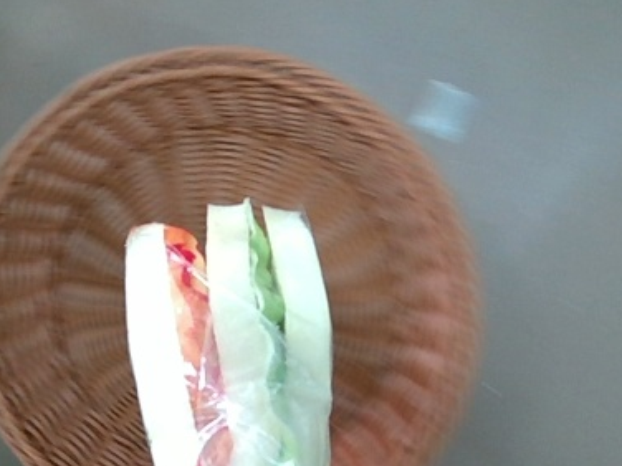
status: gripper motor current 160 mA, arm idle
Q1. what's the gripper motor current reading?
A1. The gripper motor current is 160 mA.

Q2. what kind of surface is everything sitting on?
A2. a plain grey surface

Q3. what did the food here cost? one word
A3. Unknown

Q4. Figure out whether point (220, 280) or point (93, 323) is nearer the camera. Return JSON.
A4. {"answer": "point (220, 280)"}

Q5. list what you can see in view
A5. A wrapped sandwich and a round brown woven basket on a grey surface.

Q6. Tell me the distance from the camera to the sandwich at (232, 430). (Unit: cm) Return JSON.
A6. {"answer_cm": 12.4}

